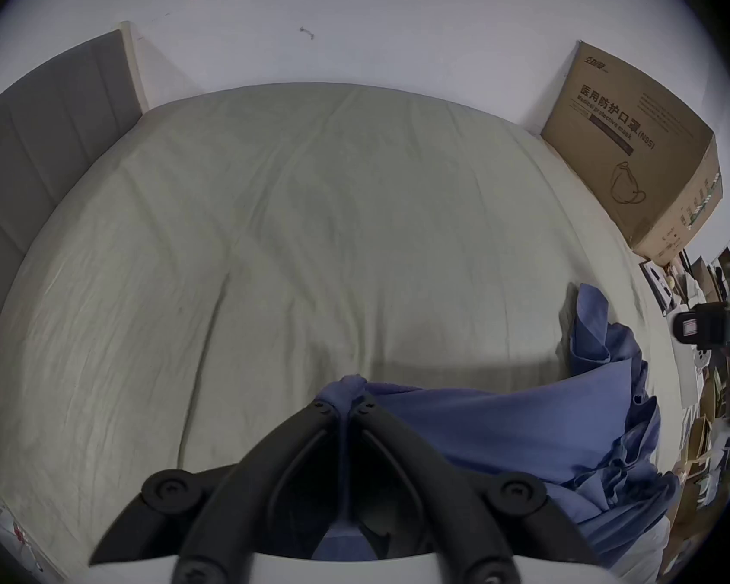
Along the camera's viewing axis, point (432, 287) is 222 mm out.
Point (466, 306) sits 218 mm from the camera.
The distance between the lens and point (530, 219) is 317 mm.
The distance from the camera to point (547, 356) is 204 mm.
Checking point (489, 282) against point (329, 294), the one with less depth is point (329, 294).
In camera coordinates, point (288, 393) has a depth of 159 mm.
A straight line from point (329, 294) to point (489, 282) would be 163 mm long.
